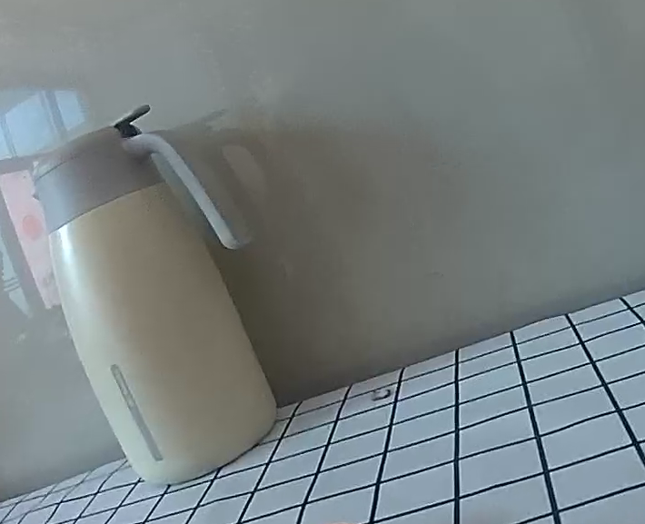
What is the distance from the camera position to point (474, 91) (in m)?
0.526

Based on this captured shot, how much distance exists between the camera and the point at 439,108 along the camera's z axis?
53.4cm

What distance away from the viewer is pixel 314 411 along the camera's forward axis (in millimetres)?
539

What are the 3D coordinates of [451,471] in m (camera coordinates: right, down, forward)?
(0.069, 0.114, 0.350)

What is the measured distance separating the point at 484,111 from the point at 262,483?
33.2 cm

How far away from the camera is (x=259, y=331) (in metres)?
0.594

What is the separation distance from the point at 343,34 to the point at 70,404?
43.8 centimetres

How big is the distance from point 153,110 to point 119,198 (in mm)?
127

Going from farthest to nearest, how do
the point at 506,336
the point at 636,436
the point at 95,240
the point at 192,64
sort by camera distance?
the point at 192,64, the point at 506,336, the point at 95,240, the point at 636,436

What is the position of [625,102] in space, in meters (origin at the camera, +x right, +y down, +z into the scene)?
(0.238, -0.138, 0.501)

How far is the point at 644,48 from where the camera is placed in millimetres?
490

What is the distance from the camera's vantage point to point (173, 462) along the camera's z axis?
1.610 feet

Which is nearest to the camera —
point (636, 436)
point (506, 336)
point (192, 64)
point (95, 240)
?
point (636, 436)

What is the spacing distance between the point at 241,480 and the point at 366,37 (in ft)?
1.172

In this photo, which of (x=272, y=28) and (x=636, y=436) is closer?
(x=636, y=436)

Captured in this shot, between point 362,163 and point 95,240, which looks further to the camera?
point 362,163

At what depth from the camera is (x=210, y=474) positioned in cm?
49.2

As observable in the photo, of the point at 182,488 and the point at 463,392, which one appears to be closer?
the point at 463,392

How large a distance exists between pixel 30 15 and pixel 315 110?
314 mm

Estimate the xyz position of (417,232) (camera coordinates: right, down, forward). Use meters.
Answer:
(0.077, -0.025, 0.553)

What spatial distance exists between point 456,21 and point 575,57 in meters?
0.100

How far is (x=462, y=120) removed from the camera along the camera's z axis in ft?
1.743

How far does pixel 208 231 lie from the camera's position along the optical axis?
0.574 metres
